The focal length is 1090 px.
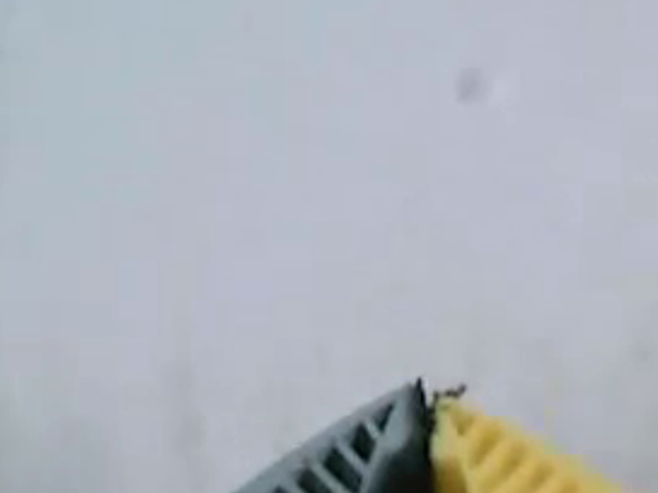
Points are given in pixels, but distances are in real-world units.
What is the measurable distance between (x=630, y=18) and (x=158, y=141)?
0.152 m

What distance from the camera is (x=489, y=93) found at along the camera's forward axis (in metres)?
0.325

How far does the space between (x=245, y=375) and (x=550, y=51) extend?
142 mm

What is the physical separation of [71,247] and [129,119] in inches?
1.96

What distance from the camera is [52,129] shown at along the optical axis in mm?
334

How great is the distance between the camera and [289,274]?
28.9cm

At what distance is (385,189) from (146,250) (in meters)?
0.065

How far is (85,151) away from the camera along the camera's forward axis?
326 millimetres

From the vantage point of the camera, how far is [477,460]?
11.9cm

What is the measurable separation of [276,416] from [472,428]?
0.145 meters

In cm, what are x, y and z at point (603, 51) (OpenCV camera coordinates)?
(8.5, -6.1, 33.1)

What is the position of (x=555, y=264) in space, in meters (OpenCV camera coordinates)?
(0.059, 0.005, 0.283)

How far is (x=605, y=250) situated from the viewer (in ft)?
0.933

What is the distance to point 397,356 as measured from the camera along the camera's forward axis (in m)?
0.271

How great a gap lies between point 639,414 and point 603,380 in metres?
0.012

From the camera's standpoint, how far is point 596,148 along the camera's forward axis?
0.307 m

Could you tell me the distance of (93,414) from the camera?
10.62 inches

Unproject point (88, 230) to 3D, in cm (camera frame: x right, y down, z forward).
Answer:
(-6.3, -0.5, 30.5)
